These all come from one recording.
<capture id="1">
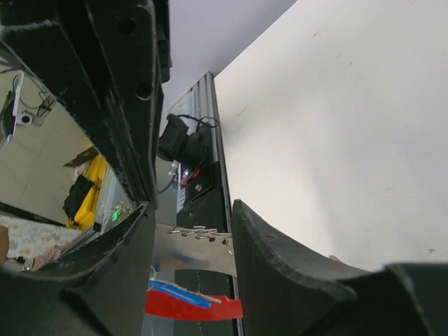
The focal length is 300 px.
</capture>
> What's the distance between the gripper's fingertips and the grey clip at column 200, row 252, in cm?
7
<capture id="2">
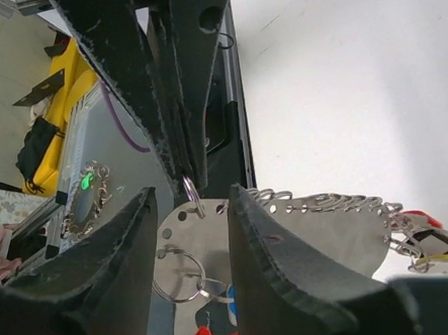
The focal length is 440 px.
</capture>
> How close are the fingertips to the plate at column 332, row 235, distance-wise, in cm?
11
